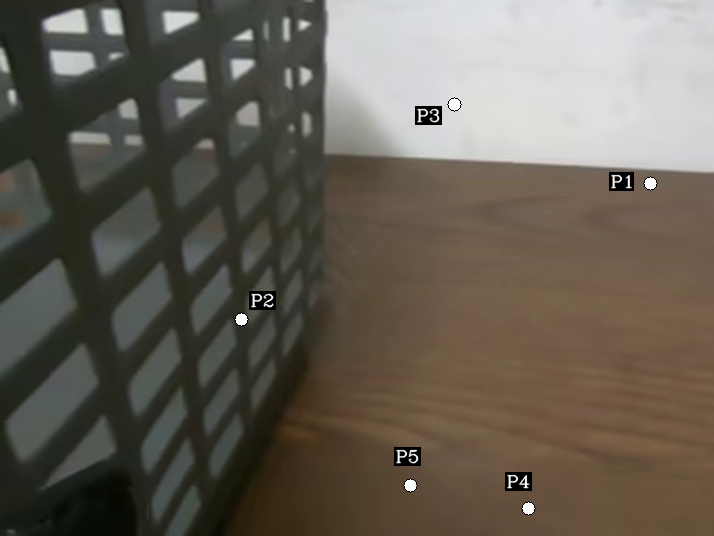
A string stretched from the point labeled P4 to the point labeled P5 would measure 2.1 inches.
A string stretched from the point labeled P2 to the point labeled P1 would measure 16.3 inches.
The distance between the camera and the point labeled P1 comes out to 21.1 inches.
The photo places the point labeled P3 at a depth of 22.3 inches.
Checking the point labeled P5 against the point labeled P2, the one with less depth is the point labeled P2.
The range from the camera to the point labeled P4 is 11.4 inches.
